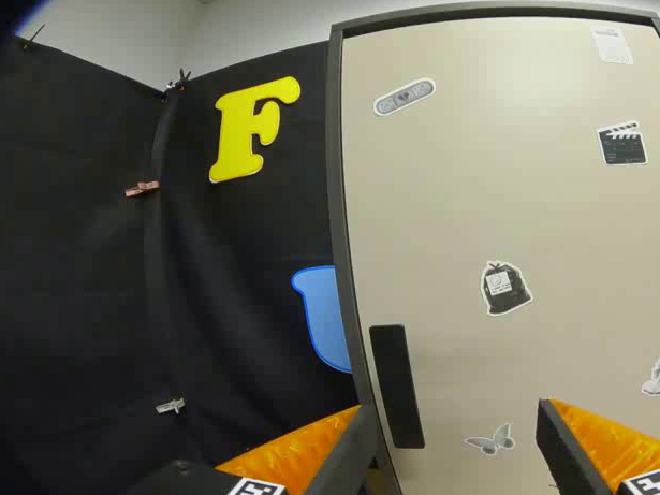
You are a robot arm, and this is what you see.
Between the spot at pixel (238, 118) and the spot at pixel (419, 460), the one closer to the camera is the spot at pixel (419, 460).
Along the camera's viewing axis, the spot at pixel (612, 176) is 194 millimetres out.
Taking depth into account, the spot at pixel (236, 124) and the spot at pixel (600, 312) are 899 millimetres apart.
